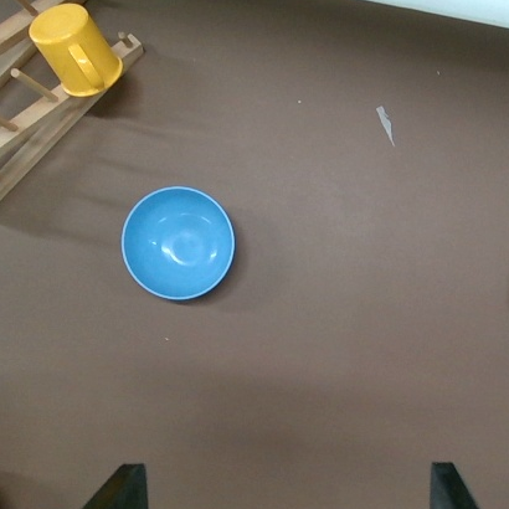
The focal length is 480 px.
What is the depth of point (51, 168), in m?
0.62
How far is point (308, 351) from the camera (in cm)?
62.9
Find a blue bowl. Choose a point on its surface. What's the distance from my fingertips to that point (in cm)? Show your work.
Where the fingertips would meet: at (290, 472), depth ≈ 16.4 cm
Blue bowl: at (176, 241), depth ≈ 60.8 cm
Forward = object depth - fingertip depth = 60.8 - 16.4 = 44.4 cm
Right of the fingertips ≈ -17.2 cm
Down from the fingertips ≈ -12.5 cm
Total distance = √(forward² + right² + down²) = √(44.4² + (-17.2)² + (-12.5)²) = 49.2 cm
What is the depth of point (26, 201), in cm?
61.9
